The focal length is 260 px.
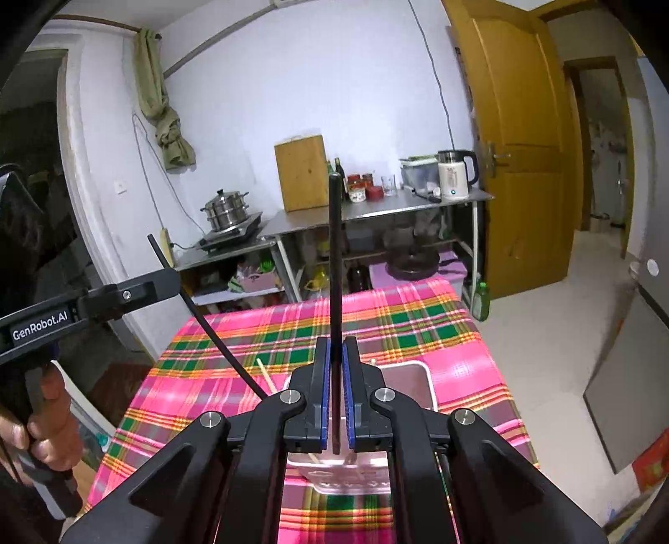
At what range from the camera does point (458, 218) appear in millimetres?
1451

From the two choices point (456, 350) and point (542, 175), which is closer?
point (456, 350)

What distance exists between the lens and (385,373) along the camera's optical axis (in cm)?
25.3

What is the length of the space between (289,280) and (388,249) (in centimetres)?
62.5

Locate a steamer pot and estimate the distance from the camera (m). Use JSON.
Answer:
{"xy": [225, 209], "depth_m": 1.320}

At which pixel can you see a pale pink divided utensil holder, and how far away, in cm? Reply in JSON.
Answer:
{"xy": [412, 376], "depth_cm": 25.1}

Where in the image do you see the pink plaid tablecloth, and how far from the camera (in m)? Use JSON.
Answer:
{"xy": [397, 317], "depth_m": 0.528}

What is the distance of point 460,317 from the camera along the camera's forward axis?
472mm

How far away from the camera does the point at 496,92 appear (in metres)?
0.858

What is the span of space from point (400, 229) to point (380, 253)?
0.192m

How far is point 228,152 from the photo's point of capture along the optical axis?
1.459 m

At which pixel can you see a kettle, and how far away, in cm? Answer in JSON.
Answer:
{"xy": [453, 176], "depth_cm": 104.6}

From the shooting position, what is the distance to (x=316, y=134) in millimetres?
1401

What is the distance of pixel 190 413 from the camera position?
394 millimetres

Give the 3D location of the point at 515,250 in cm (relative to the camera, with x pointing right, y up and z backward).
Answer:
(112.0, 18.8, -128.5)

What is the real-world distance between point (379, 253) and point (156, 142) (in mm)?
1659

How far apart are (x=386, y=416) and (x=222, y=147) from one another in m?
1.821

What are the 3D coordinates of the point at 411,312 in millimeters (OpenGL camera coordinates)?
(167, -68, -533)

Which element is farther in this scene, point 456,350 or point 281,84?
point 281,84

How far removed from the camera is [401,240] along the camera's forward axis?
152.3cm

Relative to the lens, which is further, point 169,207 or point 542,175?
point 169,207
